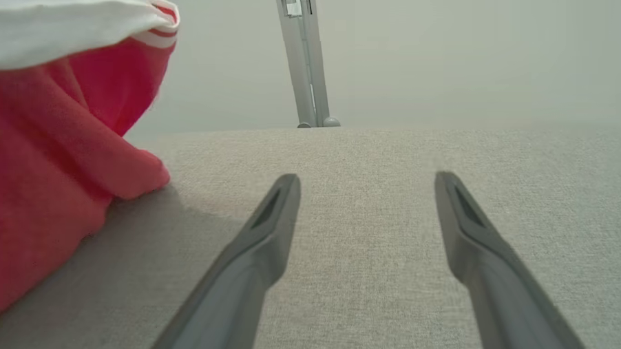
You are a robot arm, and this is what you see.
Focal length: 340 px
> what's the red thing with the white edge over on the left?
a piece of cloth, maybe clothing
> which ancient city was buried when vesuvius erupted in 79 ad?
pompeii (herculaneum too)
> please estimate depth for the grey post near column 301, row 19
61.6 centimetres.
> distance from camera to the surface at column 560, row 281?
20.7 centimetres.
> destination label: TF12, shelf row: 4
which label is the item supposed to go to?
TF12
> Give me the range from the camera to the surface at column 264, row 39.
64.8 centimetres.
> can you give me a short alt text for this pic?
an open gripper over a plain grey-beige surface with red and white fabric at the left.
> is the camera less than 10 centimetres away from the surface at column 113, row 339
No.
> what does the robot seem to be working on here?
probably handling or folding fabric
